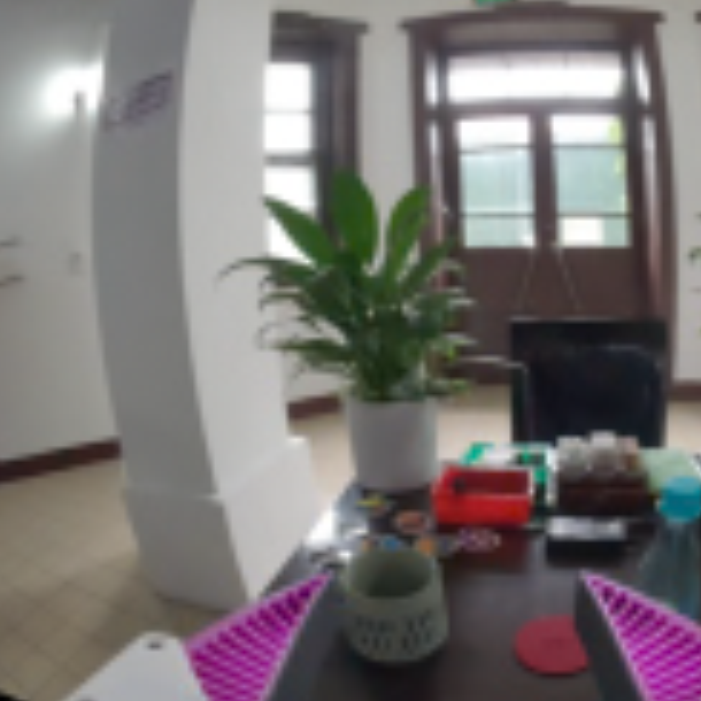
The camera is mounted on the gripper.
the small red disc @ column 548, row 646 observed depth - 0.41m
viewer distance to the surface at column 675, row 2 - 2.38m
